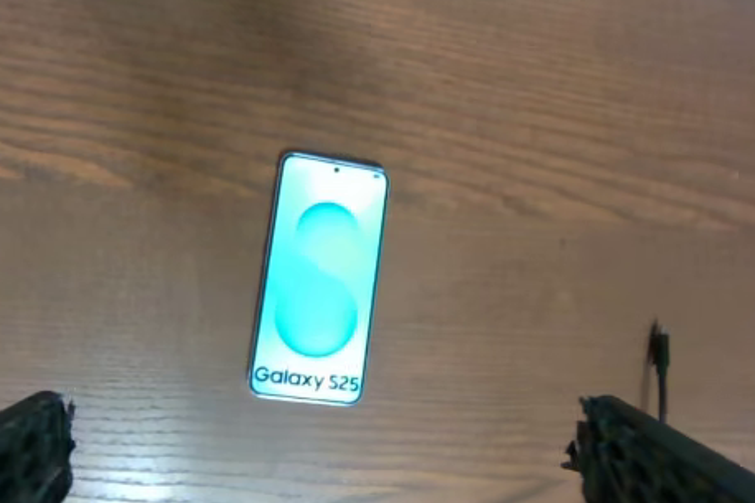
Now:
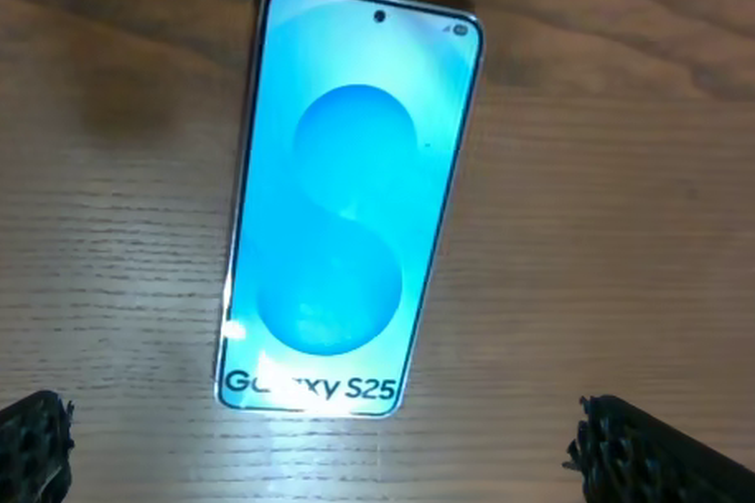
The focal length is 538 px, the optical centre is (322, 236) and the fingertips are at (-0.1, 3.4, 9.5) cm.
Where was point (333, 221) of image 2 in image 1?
[318, 274]
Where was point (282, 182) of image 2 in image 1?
[290, 252]
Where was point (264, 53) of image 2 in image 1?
[281, 186]
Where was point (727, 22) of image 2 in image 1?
[515, 177]
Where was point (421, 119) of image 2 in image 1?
[360, 220]
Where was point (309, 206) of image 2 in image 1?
[304, 266]
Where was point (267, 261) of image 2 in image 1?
[282, 297]
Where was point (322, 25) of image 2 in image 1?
[309, 174]
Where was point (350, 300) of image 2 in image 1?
[329, 323]
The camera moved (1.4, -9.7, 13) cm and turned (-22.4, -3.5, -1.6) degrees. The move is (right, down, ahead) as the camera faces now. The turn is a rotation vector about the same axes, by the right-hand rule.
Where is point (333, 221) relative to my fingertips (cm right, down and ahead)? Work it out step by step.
In image 1: (318, 274)
Lens distortion: small
Without the rotation = (318, 274) rotated by (22.4, 3.5, 1.6) degrees = (354, 58)
Disparity in y = 58 - 221 = -163 px
Pixels from centre = 58 - 236 = -178 px
Depth = (focal length * move down - pixels from centre * move ahead) / disparity = (538 * (-9.7) - (-178) * 13) / (-163) = (-5218.6 - (-2314)) / (-163) = -2904.6 / (-163) = 17.8 cm
Right of the camera = (x - centre x) * depth / focal length = (333 - 322) * 17.8 / 538 = 0.4 cm
Down from the camera = (y - centre y) * depth / focal length = (221 - 236) * 17.8 / 538 = -0.5 cm
From the fingertips = (right, down, depth) - fingertips = (0.4, -0.5, 17.8) - (-0.1, 3.4, 9.5) = (0.5, -3.9, 8.3) cm
Would closing now pinch that exact spot? no
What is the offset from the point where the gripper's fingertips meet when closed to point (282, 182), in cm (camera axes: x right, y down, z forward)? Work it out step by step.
In image 1: (290, 252)
Lens distortion: small
Without the rotation = (290, 252) rotated by (22.4, 3.5, 1.6) degrees = (325, 32)
Disparity in y = 32 - 182 = -150 px
Pixels from centre = 32 - 236 = -204 px
Depth = (focal length * move down - pixels from centre * move ahead) / disparity = (538 * (-9.7) - (-204) * 13) / (-150) = (-5218.6 - (-2652)) / (-150) = -2566.6 / (-150) = 17.1 cm
Right of the camera = (x - centre x) * depth / focal length = (282 - 322) * 17.1 / 538 = -1.3 cm
Down from the camera = (y - centre y) * depth / focal length = (182 - 236) * 17.1 / 538 = -1.7 cm
From the fingertips = (right, down, depth) - fingertips = (-1.3, -1.7, 17.1) - (-0.1, 3.4, 9.5) = (-1.2, -5.1, 7.6) cm
Would closing now pinch that exact spot? no
